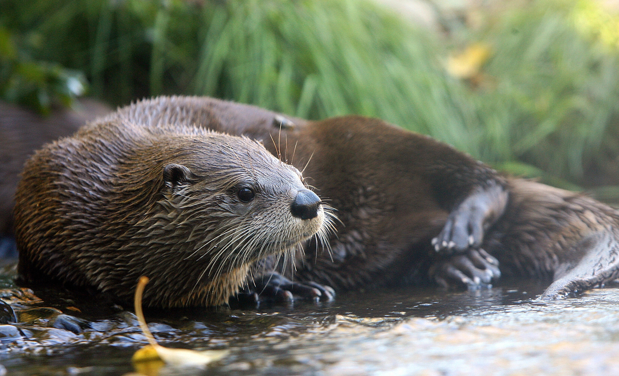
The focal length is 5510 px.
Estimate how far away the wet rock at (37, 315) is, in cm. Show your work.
Endpoints: (18, 320), (62, 312)
Actual size ~ 3.1 cm
Apparent size = sqrt((62 - 18)**2 + (320 - 312)**2) = 45 px
Distance from the camera = focal length * actual size / apparent size = 5510 * 3.1 / 45 = 379.6 cm
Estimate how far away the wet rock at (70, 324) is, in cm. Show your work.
Endpoints: (51, 318), (86, 327)
Actual size ~ 2.5 cm
Apparent size = sqrt((86 - 51)**2 + (327 - 318)**2) = 36 px
Distance from the camera = focal length * actual size / apparent size = 5510 * 2.5 / 36 = 382.6 cm
